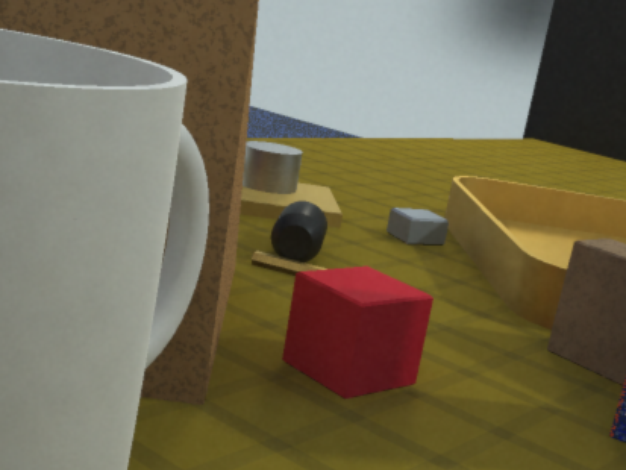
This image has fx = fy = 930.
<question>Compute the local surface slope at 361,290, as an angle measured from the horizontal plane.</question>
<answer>0 degrees</answer>
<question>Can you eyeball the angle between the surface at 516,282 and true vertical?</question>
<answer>0 degrees</answer>
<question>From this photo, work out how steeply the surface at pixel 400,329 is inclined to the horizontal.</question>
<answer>90 degrees</answer>
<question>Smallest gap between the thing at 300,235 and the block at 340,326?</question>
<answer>9.8 centimetres</answer>
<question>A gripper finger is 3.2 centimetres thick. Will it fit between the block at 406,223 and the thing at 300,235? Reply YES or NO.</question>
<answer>YES</answer>
